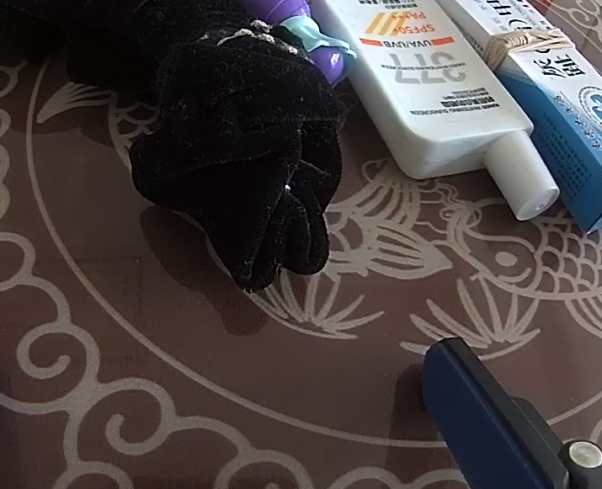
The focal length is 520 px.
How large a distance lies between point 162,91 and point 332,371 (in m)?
0.072

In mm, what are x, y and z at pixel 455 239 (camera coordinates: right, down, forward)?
(43, -1, 139)

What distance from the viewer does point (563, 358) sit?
4.92 inches

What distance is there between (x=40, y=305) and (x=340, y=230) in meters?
0.077

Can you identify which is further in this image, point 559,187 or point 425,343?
point 559,187

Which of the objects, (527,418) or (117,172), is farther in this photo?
(117,172)

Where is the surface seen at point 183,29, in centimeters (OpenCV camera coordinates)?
(-2.8, -5.3, 11.8)

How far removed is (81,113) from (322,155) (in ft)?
0.257

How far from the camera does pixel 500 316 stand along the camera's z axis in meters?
0.129

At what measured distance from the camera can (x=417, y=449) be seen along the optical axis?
10.8cm

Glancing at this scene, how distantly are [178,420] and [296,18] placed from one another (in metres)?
0.114

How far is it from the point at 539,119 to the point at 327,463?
0.116 metres

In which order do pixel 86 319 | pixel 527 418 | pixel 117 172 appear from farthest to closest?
pixel 117 172 → pixel 86 319 → pixel 527 418

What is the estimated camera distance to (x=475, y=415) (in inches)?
3.62

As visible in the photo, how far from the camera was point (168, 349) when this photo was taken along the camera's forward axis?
111mm

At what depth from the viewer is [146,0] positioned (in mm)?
119

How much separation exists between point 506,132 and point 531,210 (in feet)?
0.077

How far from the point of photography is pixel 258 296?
121 mm

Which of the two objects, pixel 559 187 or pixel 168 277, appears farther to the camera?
pixel 559 187

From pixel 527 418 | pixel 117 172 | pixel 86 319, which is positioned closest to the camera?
pixel 527 418

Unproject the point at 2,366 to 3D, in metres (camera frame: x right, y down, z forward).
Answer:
(-0.066, 0.029, 0.101)

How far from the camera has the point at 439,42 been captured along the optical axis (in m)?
0.159

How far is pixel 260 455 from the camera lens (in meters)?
0.103
